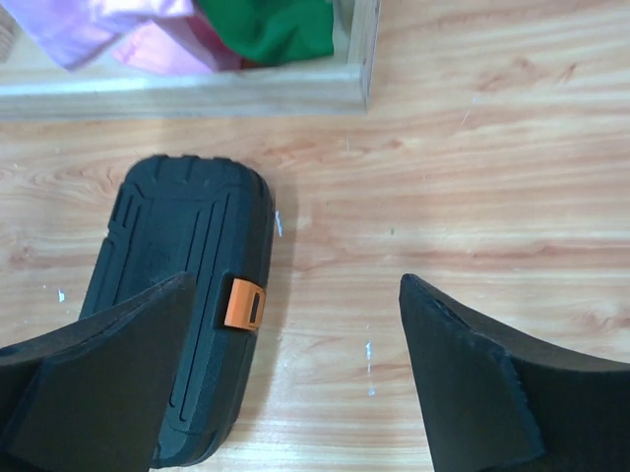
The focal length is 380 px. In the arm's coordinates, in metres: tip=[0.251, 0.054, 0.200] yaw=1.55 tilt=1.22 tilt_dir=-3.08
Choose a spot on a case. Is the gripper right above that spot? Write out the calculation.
Case: at (165, 236)
Spot straight below the gripper: (356, 331)
Error right in the picture ~ -0.147 m
Error up in the picture ~ 0.073 m
Picture right, in the arm's axes = (cos(yaw), sin(yaw)) = (cos(1.55), sin(1.55)) = (0.021, 1.000)
Picture up, in the arm's axes = (-sin(yaw), cos(yaw)) = (-1.000, 0.021)
Move = error right * picture right + error up * picture up = -0.147 * (0.021, 1.000) + 0.073 * (-1.000, 0.021) = (-0.076, -0.145) m
New position = tip + move = (0.251, 0.054) + (-0.076, -0.145) = (0.175, -0.091) m
Length of the move = sqrt((-0.076)**2 + (-0.145)**2) = 0.164 m
Lined up (within 0.02 m)? 0.164 >= 0.02, so no
